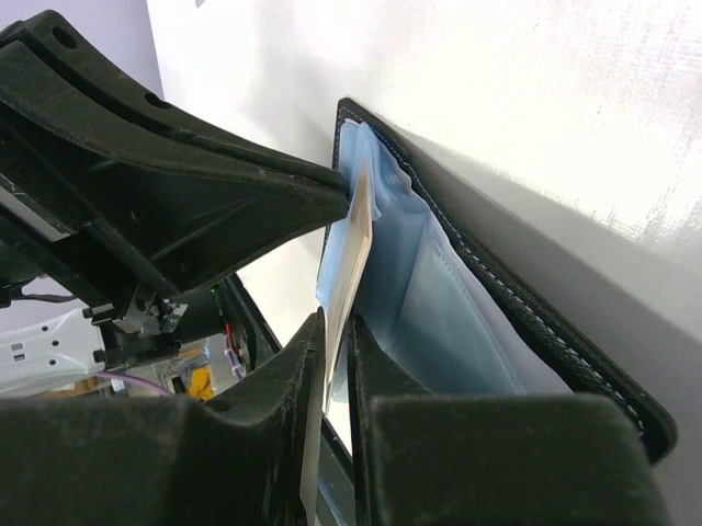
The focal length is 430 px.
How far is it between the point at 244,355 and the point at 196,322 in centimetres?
6.9

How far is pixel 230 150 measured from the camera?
163 mm

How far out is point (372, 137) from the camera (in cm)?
15.3

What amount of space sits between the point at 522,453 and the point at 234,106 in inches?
13.19

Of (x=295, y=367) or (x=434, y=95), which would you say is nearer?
(x=295, y=367)

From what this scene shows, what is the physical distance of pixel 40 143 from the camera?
0.13 meters

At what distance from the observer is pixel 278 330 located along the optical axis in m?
0.36

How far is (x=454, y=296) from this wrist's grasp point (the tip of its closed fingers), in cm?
4.8

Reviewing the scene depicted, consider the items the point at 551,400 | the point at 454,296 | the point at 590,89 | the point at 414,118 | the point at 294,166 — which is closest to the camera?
the point at 551,400

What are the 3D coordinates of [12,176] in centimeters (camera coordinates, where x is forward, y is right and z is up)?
(12.8, -10.2, 2.7)

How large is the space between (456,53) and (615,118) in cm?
5.1

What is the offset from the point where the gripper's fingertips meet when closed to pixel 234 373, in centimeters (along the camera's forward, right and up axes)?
(45.0, -16.1, -13.1)

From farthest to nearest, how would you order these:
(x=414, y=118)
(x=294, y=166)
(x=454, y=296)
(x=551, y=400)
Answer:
1. (x=294, y=166)
2. (x=414, y=118)
3. (x=454, y=296)
4. (x=551, y=400)

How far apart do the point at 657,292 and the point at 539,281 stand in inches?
1.16

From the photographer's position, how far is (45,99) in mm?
126

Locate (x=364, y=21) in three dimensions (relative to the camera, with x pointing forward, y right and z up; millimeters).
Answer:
(154, 4, 88)

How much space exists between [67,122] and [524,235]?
13.7 cm

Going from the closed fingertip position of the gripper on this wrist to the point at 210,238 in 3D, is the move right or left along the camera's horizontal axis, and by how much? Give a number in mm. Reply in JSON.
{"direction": "left", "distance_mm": 53}

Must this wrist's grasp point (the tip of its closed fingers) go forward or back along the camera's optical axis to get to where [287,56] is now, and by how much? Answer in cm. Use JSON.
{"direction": "forward", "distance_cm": 6.8}

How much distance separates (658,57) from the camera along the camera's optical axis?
0.08 metres

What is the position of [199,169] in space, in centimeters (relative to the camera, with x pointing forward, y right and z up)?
(14.9, -5.4, 3.3)

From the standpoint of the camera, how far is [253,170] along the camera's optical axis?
0.525 feet

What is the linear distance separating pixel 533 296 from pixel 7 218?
0.519 ft

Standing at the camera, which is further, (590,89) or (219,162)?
(219,162)

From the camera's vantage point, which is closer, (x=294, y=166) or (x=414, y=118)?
(x=414, y=118)

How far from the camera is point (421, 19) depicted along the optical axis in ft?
0.42

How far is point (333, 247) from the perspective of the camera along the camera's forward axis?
0.613 feet
